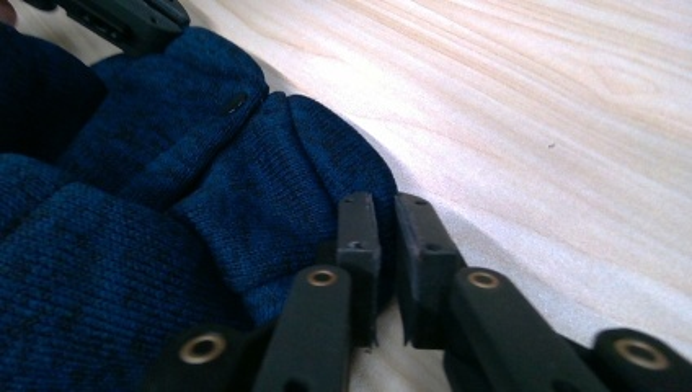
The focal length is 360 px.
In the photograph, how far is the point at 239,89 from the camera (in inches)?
4.90

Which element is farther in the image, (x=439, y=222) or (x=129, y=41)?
(x=129, y=41)

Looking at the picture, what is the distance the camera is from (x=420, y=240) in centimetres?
7.3

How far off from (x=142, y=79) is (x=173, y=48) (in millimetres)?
30

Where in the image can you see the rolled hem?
(384, 200)

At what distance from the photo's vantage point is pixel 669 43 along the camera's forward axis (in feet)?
0.414

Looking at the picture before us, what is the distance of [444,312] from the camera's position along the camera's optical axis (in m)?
0.069

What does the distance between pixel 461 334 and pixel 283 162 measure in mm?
62

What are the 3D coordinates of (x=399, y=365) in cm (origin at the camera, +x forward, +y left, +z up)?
(10.4, -1.6, -5.0)

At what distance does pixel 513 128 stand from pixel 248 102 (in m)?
0.092

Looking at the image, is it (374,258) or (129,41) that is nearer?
(374,258)

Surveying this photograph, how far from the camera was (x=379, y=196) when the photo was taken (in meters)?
0.094

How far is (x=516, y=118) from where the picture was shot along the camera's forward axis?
127 millimetres

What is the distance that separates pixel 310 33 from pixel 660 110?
0.454ft

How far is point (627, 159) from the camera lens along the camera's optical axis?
0.113 metres

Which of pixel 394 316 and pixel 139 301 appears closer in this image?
pixel 139 301

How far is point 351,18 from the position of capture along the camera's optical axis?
164 mm

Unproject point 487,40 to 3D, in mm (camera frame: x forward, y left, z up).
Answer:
(144, -58, 63)
